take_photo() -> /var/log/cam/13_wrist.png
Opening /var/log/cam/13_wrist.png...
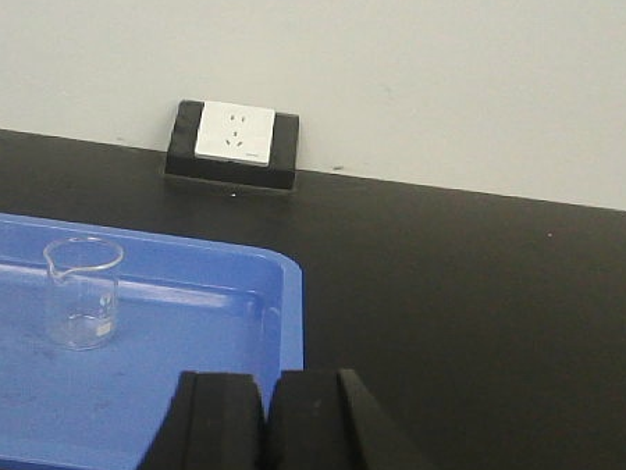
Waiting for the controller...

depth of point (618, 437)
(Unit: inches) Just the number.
17.5
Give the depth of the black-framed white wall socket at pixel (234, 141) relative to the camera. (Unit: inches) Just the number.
31.6
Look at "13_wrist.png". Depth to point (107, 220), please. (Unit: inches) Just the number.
25.1
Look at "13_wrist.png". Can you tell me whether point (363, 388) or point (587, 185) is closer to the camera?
point (363, 388)
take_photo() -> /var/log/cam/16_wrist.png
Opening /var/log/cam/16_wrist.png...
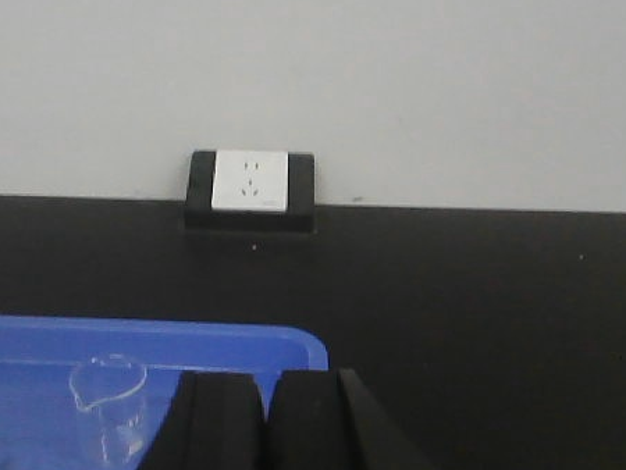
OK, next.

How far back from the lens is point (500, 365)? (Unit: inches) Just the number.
22.7
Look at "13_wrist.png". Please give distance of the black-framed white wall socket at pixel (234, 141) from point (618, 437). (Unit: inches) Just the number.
20.2
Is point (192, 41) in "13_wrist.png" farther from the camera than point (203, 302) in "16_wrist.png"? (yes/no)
yes
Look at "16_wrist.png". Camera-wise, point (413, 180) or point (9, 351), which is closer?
point (9, 351)
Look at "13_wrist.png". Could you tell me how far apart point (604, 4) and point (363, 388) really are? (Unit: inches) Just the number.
32.4
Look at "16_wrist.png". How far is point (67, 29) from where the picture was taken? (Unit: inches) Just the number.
30.7
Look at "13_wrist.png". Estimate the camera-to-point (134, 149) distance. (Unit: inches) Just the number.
33.5
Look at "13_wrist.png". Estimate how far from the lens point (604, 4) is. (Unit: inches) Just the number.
32.0
